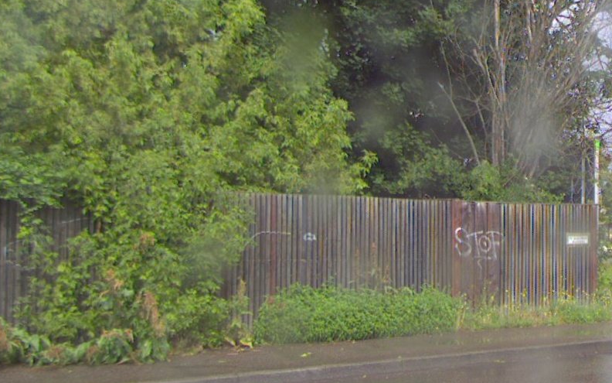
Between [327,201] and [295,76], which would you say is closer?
[327,201]

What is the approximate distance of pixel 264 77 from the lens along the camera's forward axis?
1348 centimetres

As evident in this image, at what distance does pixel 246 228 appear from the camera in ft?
36.9

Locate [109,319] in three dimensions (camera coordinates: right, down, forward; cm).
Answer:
(-226, 147, 970)

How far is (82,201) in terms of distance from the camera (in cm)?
1026

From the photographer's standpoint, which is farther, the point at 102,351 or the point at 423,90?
the point at 423,90

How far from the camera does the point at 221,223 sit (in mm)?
10456

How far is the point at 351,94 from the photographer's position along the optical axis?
1686 centimetres

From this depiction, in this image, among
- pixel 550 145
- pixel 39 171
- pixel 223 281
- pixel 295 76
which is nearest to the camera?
pixel 39 171

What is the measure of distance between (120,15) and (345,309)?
5.76m

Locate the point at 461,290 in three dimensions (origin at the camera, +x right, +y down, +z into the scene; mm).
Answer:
(2643, 1624, 12705)

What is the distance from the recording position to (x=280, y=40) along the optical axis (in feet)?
47.8

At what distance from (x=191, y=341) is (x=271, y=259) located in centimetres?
188

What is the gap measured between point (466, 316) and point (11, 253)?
644cm

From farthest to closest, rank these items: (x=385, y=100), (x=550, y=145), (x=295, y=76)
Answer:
(x=385, y=100)
(x=550, y=145)
(x=295, y=76)

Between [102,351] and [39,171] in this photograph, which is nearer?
[102,351]

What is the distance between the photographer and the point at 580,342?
10253 millimetres

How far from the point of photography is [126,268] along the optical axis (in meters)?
10.0

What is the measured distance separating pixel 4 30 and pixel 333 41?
6.35 meters

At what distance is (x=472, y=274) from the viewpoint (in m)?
12.8

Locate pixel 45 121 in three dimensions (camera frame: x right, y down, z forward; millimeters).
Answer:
(-4025, -1061, 13339)

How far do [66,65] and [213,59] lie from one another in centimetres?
228

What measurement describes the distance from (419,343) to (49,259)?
503 cm
